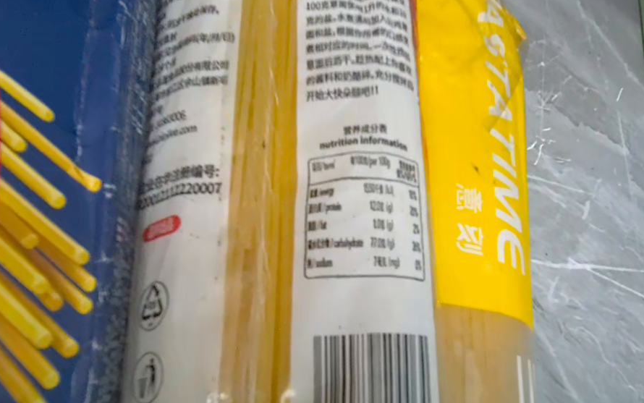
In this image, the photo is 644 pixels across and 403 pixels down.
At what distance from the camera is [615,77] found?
266mm

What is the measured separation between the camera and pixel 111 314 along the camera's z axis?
109mm

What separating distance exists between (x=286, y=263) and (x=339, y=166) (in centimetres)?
2.6

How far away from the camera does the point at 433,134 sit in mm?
158

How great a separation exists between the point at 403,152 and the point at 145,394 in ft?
0.260

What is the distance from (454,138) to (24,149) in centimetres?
11.5

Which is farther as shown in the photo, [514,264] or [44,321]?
[514,264]

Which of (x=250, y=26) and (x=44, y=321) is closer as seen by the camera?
(x=44, y=321)

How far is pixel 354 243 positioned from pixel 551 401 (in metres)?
0.123

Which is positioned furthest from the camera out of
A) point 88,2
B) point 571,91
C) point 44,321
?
point 571,91

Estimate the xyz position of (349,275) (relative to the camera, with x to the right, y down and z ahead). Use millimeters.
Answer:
(7, 16, 110)

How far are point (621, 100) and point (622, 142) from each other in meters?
0.027

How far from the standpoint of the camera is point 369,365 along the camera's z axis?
10.2 cm

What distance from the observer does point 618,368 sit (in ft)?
0.634

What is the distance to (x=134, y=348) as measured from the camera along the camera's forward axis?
4.45 inches

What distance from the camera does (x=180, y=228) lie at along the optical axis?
12.1cm

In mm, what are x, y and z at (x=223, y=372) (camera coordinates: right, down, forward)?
(-20, 35, 105)

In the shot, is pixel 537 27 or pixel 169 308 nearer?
pixel 169 308

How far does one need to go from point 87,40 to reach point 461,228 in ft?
0.350

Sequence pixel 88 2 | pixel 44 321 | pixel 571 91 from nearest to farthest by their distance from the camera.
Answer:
pixel 44 321 → pixel 88 2 → pixel 571 91

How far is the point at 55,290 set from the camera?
0.341 feet

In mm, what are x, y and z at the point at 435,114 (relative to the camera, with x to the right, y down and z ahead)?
(38, -26, 161)

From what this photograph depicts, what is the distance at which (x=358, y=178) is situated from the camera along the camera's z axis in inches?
4.68
